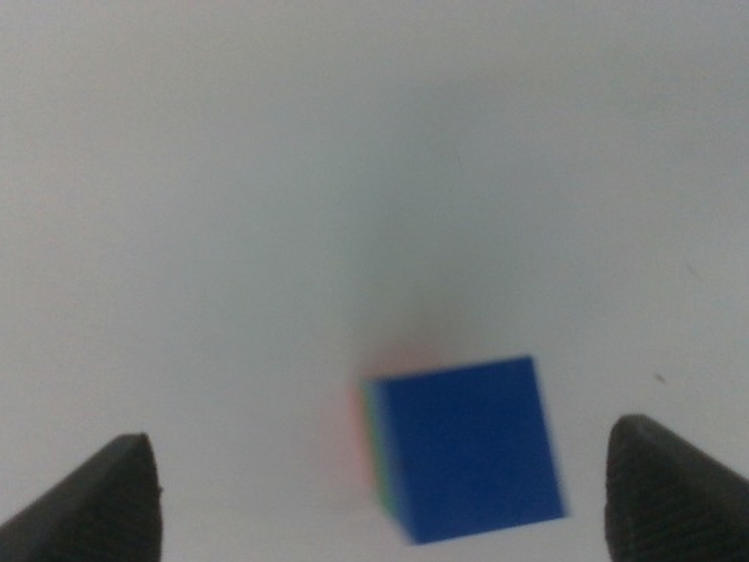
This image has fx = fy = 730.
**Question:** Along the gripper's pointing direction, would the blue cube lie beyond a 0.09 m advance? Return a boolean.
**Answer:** True

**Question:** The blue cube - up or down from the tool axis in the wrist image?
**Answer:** Down

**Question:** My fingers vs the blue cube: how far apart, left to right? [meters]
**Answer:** Right 0.030 m

